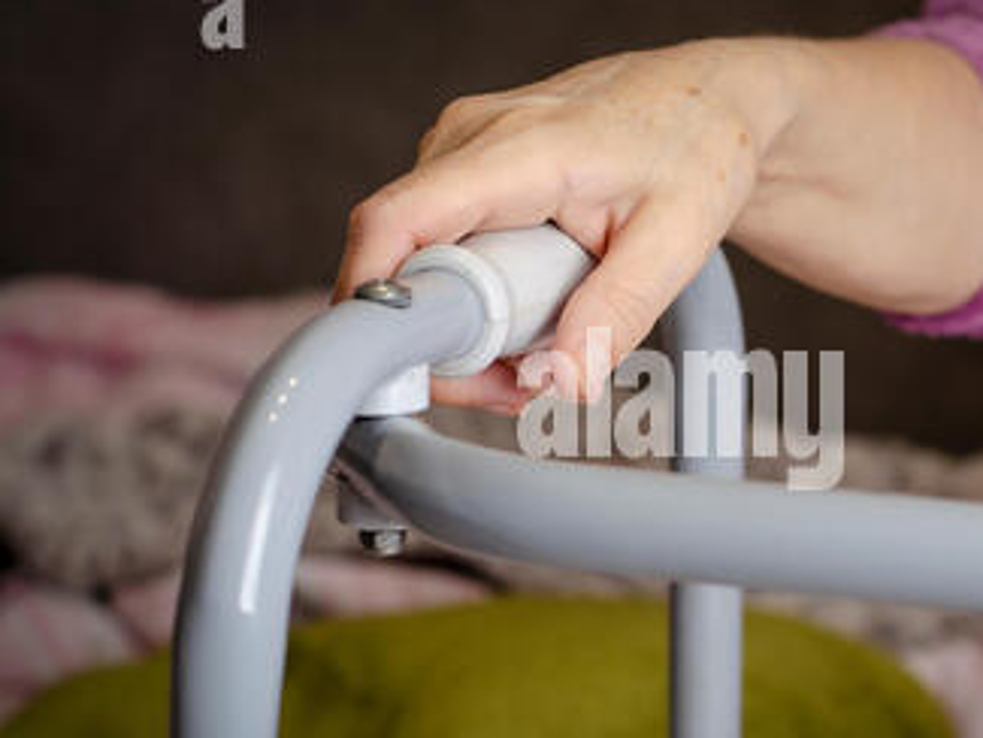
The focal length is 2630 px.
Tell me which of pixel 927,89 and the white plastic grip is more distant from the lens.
Pixel 927,89.
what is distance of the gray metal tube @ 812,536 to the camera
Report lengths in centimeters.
65 cm.
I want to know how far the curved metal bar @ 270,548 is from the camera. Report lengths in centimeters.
62 cm.
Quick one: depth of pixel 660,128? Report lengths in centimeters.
80 cm.
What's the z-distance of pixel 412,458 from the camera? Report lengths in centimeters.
69 cm.
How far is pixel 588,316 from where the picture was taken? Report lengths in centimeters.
74 cm.
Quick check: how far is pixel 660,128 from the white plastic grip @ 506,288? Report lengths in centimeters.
10 cm.
